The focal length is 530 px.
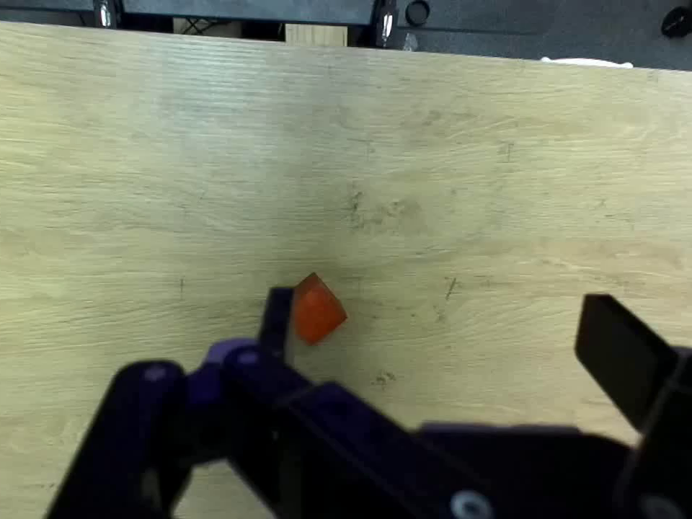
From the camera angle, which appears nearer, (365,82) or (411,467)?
(411,467)

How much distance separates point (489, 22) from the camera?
134.9 cm

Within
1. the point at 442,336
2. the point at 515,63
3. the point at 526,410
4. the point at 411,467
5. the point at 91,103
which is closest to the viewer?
the point at 411,467

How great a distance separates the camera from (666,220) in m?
0.514

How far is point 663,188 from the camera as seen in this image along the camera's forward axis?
505 mm

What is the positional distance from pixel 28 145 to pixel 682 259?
1.936 ft

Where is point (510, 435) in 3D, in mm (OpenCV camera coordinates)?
(30, 32, 96)

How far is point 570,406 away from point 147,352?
414mm

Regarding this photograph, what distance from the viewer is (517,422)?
0.535 metres

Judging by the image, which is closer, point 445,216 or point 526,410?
point 445,216

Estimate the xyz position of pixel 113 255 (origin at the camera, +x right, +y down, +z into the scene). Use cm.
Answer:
(-19.0, -0.3, 42.6)

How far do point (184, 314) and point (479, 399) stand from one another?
0.292m

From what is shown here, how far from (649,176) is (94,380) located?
0.530 meters

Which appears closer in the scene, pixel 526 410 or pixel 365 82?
pixel 365 82

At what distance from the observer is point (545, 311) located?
51.3 cm

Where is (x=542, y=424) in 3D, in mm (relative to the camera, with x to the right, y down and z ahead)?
(203, 171, 555)

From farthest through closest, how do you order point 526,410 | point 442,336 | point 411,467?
point 526,410, point 442,336, point 411,467

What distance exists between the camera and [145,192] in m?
0.420

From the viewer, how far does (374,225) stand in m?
0.462

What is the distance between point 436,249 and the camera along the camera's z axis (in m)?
0.477

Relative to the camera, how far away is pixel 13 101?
1.274 feet

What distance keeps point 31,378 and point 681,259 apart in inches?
23.82

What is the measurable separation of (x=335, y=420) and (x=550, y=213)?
0.448 meters
